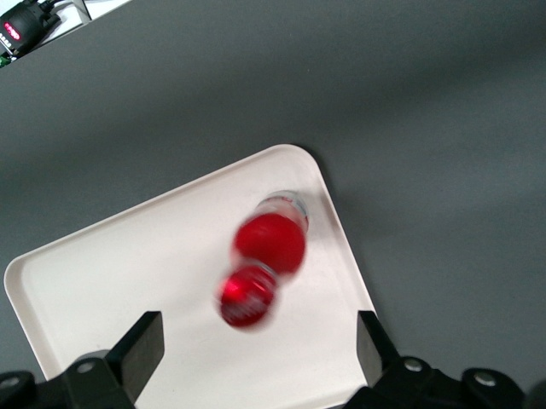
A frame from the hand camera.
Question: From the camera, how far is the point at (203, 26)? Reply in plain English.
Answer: 12.3 in from the camera.

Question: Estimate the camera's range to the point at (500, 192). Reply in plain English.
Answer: About 11.7 in from the camera.

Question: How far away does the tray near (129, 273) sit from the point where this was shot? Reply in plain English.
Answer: 13.8 in.

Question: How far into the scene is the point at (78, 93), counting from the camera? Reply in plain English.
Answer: Estimated at 13.2 in.

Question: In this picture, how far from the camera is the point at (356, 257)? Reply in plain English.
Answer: Estimated at 12.6 in.

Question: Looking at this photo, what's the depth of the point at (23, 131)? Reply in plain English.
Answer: 13.7 in from the camera.

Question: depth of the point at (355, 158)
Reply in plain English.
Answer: 12.2 in.

